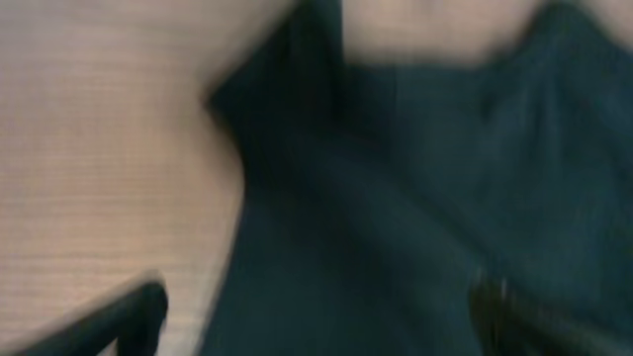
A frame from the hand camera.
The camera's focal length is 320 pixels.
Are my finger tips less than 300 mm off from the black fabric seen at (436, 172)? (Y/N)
Y
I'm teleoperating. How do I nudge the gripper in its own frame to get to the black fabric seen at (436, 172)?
right 94 mm, then down 36 mm, then forward 161 mm
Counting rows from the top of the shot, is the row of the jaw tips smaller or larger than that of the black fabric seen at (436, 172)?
larger
